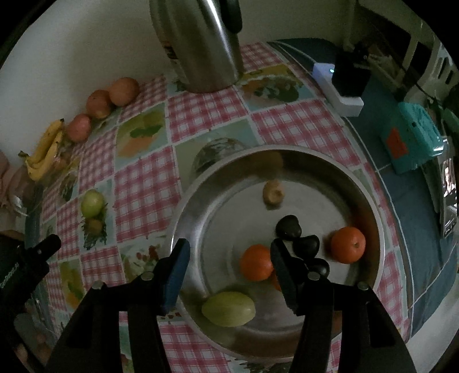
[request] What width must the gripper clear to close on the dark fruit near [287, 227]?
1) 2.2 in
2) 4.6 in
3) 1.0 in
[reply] 3
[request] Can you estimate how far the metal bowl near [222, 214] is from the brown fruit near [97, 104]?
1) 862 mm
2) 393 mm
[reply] 2
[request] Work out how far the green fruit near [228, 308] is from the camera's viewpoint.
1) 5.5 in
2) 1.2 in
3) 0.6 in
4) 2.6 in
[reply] 1
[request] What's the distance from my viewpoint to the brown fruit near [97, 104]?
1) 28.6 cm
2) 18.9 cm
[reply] 1
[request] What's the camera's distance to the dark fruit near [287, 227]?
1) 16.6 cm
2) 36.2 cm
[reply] 1
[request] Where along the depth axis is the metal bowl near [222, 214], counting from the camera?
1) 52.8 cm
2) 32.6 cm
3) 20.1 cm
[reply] 3
